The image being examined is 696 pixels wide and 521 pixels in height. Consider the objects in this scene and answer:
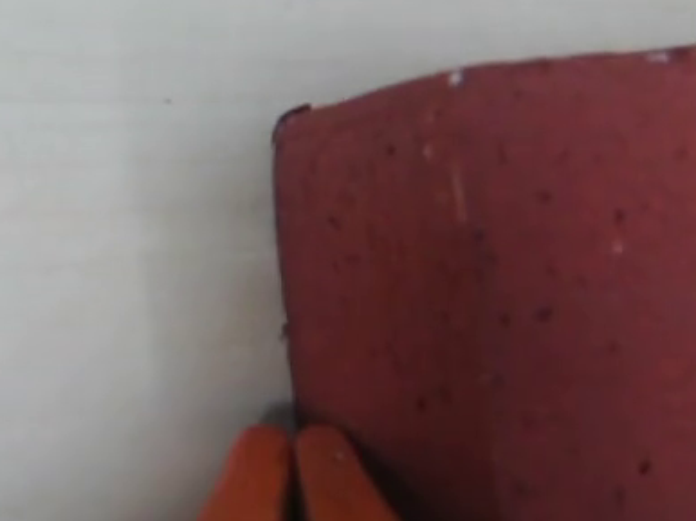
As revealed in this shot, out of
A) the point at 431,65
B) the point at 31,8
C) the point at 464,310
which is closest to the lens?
the point at 464,310

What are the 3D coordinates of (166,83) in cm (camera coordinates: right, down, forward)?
(-2.5, -2.4, 12.0)

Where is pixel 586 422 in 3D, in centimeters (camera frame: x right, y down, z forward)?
(2.4, 1.6, 9.1)

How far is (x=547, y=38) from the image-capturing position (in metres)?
0.15

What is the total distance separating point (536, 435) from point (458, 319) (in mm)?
14

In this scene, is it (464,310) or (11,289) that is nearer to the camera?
(464,310)

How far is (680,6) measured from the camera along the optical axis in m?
0.17

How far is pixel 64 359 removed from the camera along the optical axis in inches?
4.54

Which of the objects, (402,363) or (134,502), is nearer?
(402,363)

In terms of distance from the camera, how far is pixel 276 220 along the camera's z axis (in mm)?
126

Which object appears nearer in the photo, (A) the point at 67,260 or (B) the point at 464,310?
(B) the point at 464,310

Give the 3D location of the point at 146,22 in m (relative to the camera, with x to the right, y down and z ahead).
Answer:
(-0.027, -0.032, 0.118)

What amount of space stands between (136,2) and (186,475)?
0.215 feet

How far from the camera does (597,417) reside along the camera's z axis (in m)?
0.09

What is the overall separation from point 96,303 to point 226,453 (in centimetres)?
2.9

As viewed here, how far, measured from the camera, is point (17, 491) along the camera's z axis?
11.3cm

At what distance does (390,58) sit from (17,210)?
0.200 ft

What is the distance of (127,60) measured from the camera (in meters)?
0.12

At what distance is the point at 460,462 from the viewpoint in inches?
3.68

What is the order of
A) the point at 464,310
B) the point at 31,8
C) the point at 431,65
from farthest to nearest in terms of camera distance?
the point at 431,65
the point at 31,8
the point at 464,310

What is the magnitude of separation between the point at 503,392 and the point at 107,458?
5.8 centimetres

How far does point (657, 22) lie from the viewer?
0.17 m

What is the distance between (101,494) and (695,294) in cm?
7.8
